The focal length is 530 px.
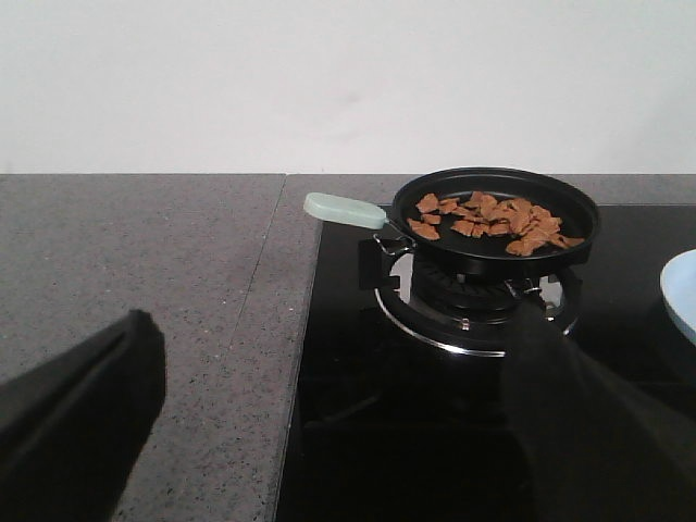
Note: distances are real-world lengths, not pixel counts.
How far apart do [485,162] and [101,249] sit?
18.77 inches

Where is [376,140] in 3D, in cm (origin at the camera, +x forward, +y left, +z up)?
(69.7, -3.7, 12.8)

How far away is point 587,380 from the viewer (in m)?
0.087

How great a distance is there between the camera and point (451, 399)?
0.378m

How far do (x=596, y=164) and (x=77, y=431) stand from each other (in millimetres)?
742

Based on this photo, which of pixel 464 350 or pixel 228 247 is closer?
pixel 464 350

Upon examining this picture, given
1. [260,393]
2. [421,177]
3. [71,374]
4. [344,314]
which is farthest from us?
[421,177]

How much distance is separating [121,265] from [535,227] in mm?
394

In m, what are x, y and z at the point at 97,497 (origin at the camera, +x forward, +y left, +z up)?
(0.086, 0.040, -0.041)

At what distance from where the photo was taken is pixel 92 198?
664 mm

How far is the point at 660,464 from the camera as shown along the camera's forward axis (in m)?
0.071

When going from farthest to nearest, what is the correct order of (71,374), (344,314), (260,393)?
(344,314) → (260,393) → (71,374)

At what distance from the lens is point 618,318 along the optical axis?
0.452 meters

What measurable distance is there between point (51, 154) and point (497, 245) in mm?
596

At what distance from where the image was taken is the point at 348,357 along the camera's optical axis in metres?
0.417

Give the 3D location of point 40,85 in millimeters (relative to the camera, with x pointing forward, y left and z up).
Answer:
(666, 379, 189)

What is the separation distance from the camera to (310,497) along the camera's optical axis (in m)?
0.318

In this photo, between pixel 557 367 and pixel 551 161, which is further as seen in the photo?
pixel 551 161

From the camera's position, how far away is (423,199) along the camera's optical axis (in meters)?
0.499

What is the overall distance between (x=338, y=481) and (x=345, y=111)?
466 mm

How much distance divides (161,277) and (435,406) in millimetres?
292

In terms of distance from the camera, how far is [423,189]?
1.643 feet

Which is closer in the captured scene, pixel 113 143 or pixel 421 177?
pixel 421 177
